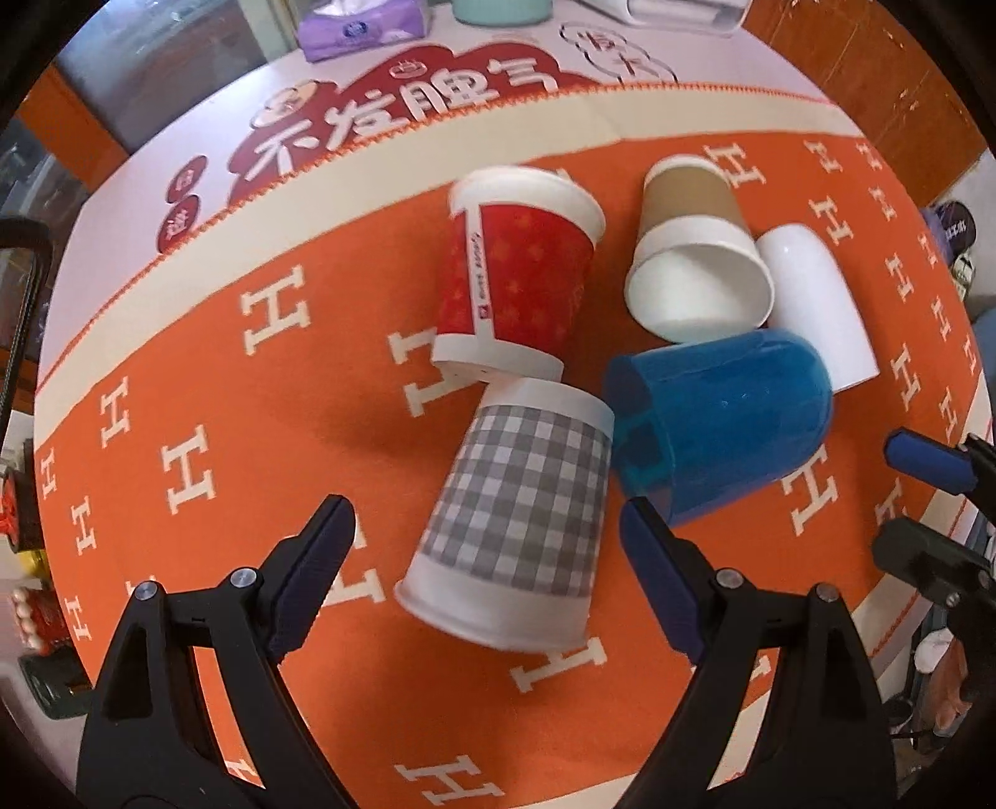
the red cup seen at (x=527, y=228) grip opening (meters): 0.06
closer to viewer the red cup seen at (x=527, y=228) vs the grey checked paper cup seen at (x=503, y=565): grey checked paper cup
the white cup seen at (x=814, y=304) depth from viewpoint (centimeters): 15
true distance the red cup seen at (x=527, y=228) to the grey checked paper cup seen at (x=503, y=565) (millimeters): 127
